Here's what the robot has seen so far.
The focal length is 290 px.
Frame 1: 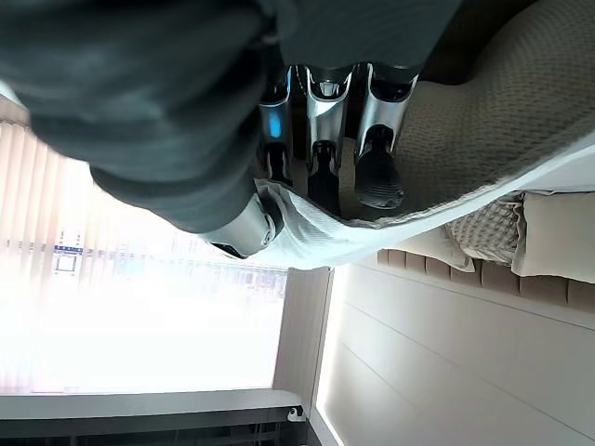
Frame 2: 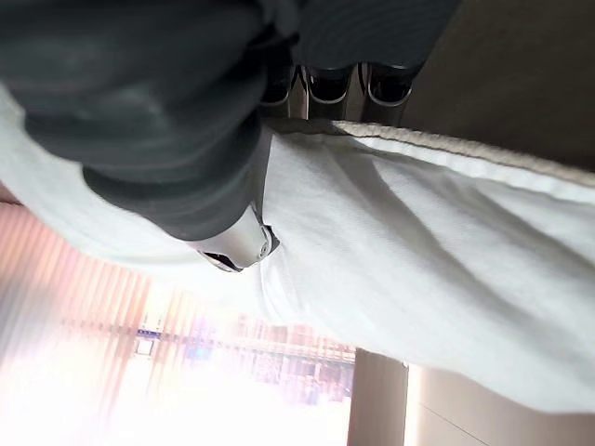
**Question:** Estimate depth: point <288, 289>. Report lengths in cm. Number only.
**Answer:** 14.8

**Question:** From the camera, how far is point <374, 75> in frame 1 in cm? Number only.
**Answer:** 10.7

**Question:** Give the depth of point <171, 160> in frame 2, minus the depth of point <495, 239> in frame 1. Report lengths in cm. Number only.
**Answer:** -96.2

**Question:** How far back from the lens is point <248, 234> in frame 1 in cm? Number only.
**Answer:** 12.1

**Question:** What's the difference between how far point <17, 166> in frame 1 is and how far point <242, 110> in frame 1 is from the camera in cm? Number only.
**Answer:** 130.0

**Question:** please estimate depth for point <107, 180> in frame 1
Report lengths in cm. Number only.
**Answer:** 8.2

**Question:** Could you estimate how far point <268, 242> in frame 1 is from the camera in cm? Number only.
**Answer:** 12.7

